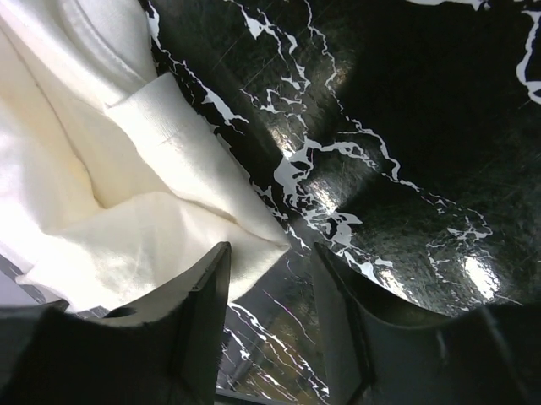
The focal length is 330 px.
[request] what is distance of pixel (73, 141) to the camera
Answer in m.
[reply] approximately 0.194m
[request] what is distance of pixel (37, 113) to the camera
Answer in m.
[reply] approximately 0.182m
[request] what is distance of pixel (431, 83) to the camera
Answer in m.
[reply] approximately 0.093m
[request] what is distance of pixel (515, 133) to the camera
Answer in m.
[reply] approximately 0.090m
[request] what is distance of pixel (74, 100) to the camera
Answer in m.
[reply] approximately 0.171m
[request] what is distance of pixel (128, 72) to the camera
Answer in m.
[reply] approximately 0.125m
